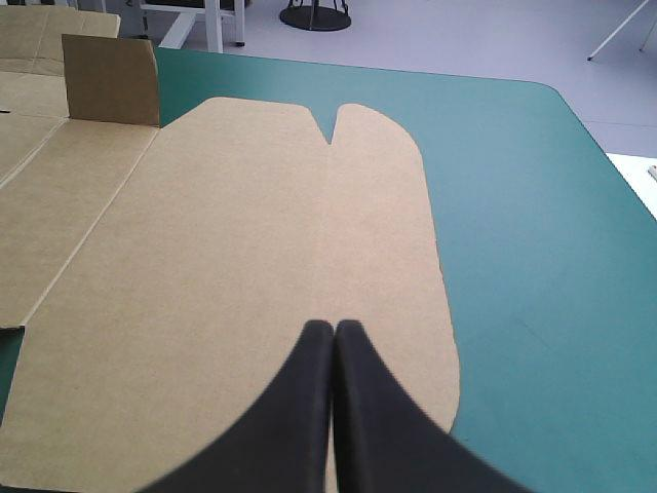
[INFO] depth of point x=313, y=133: 55 centimeters
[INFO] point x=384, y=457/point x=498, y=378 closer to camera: point x=384, y=457
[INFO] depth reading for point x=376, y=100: 64 centimeters
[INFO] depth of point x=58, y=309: 33 centimeters
